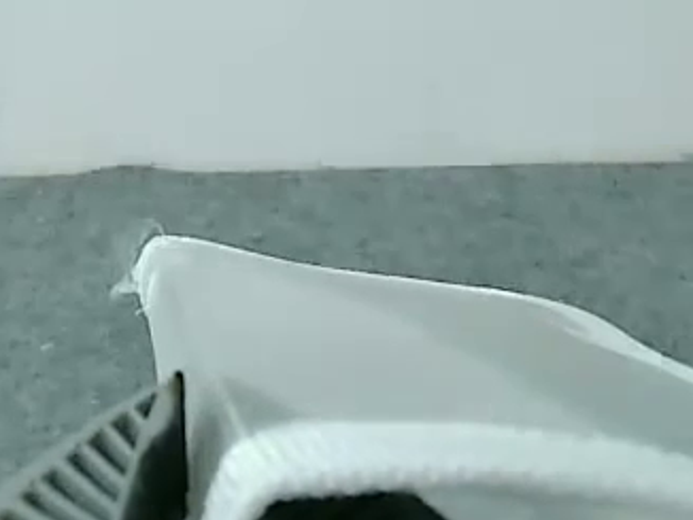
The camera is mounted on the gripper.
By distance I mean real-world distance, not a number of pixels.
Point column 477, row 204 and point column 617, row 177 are 6.9 cm apart.
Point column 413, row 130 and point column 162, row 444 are 42.2 cm apart.
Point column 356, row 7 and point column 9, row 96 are 20.0 cm apart.
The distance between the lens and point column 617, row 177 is 45.8 cm.
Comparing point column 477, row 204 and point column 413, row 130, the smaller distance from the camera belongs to point column 477, row 204.
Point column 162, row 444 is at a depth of 11.5 cm.
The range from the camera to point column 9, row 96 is 52.5 cm.
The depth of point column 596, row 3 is 48.3 cm.
